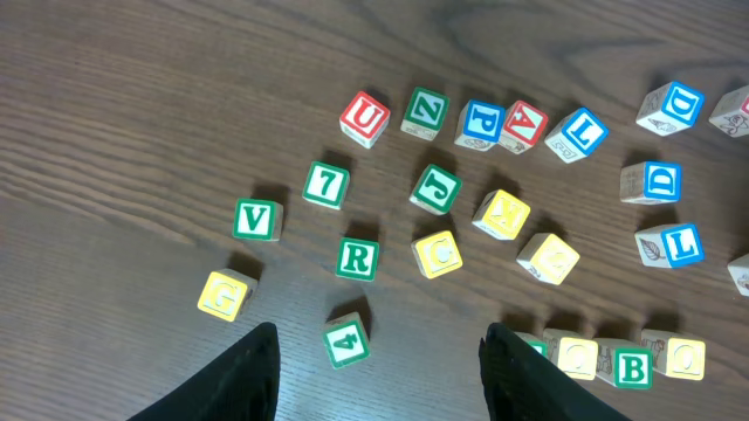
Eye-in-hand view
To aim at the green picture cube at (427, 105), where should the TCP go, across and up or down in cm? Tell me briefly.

Translate 4.0 centimetres to the right and 1.4 centimetres up.

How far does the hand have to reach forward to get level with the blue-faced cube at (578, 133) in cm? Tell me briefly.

23.1 centimetres in the pointing direction.

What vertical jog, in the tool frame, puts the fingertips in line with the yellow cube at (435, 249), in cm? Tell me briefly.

Move the gripper 8.4 centimetres down.

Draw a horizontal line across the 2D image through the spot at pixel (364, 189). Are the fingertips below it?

Yes.

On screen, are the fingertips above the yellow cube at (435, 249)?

No.

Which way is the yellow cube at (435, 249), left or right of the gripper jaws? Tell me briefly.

That's right.

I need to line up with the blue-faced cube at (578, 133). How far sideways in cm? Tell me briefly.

I'd say 16.2 centimetres to the right.

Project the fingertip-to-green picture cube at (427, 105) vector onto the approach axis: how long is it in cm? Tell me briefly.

The green picture cube at (427, 105): 23.7 centimetres.

